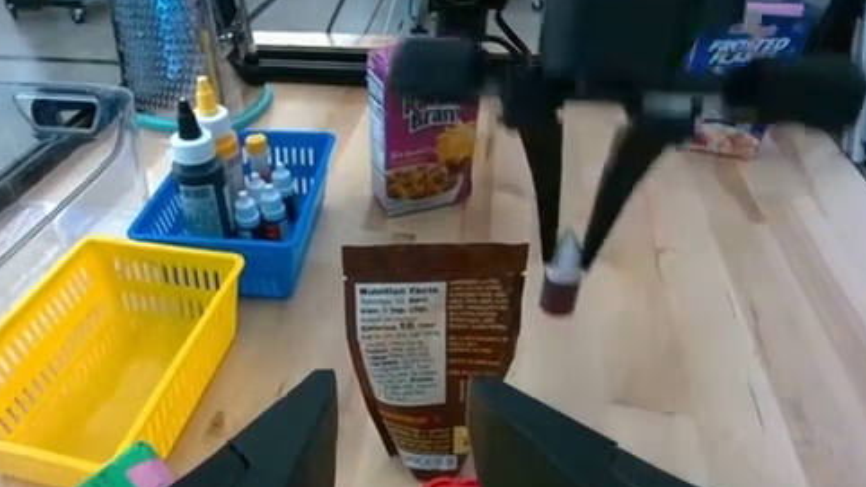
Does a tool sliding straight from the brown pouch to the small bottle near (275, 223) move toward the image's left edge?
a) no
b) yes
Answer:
b
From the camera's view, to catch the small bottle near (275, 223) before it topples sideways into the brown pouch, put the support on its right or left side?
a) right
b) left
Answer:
a
